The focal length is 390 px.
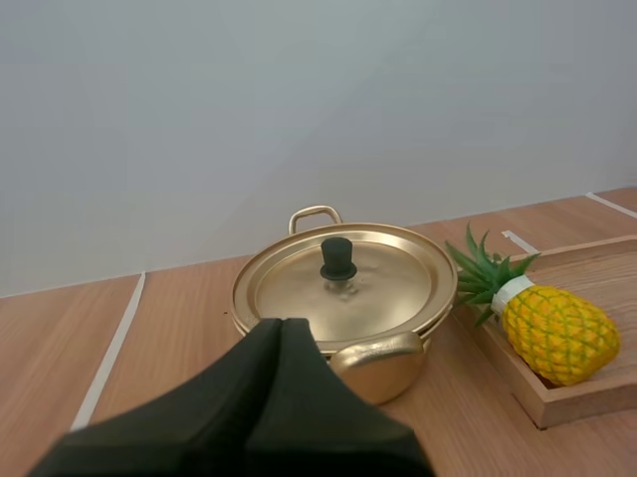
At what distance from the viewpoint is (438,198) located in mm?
512

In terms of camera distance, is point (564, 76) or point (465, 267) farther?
point (564, 76)

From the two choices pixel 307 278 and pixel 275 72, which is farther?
pixel 275 72

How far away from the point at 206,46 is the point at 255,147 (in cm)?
11.3

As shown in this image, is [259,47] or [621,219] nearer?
[259,47]

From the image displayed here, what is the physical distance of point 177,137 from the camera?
0.42 meters

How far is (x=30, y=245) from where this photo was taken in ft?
1.47

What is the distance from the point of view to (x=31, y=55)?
14.28 inches

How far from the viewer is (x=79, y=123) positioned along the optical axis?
0.40 m

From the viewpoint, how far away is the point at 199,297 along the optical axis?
42.4cm

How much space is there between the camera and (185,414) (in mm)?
63

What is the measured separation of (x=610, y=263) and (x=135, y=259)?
52.7 centimetres

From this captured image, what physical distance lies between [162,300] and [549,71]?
52.9 centimetres

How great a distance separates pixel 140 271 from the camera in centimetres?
48.6

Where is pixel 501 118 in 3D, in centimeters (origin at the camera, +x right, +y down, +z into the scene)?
(21.8, -14.8, 47.9)

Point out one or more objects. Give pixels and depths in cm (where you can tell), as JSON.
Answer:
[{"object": "lid", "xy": [388, 284], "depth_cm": 27.8}, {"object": "black knob", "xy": [337, 257], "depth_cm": 28.0}, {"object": "pot", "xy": [378, 364]}]

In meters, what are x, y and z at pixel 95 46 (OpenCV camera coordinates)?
(-0.222, -0.184, 0.368)

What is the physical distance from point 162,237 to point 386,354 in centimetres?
36.1
